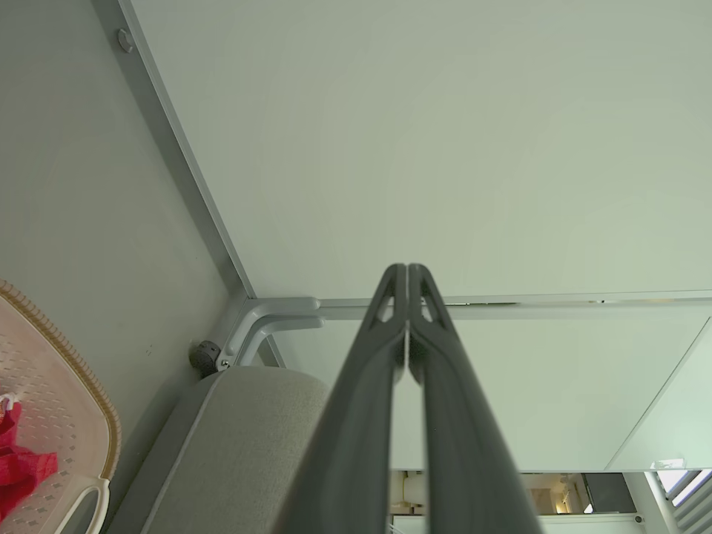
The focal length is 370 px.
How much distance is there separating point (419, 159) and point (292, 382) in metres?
0.464

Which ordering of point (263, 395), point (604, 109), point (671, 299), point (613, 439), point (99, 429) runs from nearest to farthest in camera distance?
1. point (99, 429)
2. point (604, 109)
3. point (263, 395)
4. point (671, 299)
5. point (613, 439)

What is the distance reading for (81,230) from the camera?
559 mm

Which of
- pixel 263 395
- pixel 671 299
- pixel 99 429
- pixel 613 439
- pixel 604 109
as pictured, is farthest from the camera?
pixel 613 439

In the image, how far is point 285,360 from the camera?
3.518 feet

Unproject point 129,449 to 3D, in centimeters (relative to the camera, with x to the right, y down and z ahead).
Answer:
(-36.9, 29.9, 62.7)

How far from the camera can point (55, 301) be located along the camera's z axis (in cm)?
52.0

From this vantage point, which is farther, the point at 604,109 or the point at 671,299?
the point at 671,299

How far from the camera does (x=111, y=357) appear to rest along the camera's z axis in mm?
603

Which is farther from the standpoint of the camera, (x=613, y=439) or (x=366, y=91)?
(x=613, y=439)

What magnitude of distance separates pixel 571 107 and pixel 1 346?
2.544ft

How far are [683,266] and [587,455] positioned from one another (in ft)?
2.838

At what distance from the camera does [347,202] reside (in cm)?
71.5

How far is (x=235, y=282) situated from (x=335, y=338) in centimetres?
29.4

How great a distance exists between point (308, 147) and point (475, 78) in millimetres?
301

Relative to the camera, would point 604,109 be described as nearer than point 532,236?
Yes

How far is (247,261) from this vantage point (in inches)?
33.49

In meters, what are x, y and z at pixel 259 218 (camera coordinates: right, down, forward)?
(-0.194, -0.100, 0.767)

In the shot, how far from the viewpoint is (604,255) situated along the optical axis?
710mm

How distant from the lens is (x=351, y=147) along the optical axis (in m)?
0.642

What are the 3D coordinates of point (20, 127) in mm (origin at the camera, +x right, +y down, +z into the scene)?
(-419, -174, 472)

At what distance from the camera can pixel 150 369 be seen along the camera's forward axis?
2.238 feet

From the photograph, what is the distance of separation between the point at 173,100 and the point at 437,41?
0.443m
